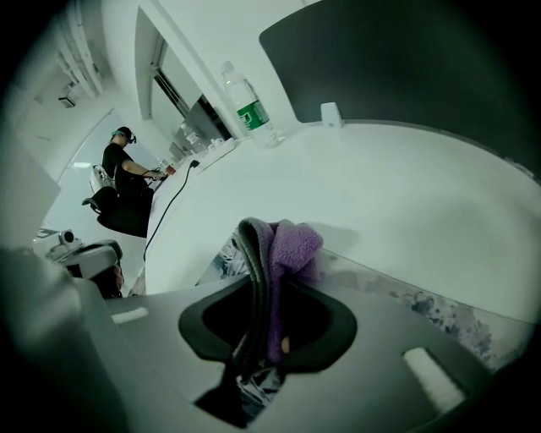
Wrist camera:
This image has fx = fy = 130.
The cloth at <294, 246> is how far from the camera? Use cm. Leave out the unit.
10.0
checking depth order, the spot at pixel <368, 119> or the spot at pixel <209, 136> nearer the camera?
spot at pixel <368, 119>
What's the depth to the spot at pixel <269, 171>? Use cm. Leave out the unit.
24.9
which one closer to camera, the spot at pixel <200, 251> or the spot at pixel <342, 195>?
spot at pixel <342, 195>
